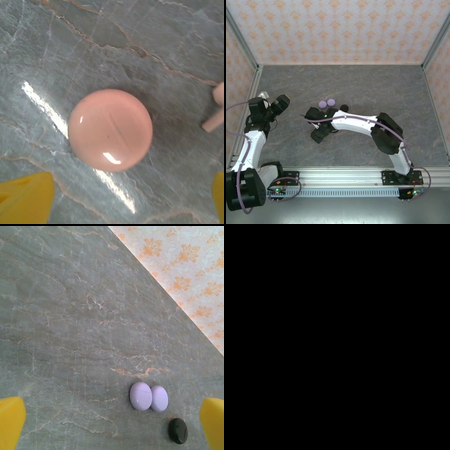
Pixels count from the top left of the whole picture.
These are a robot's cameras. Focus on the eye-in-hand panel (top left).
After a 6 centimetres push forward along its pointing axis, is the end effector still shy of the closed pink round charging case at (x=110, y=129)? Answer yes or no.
No.
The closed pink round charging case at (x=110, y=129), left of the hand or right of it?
Left.
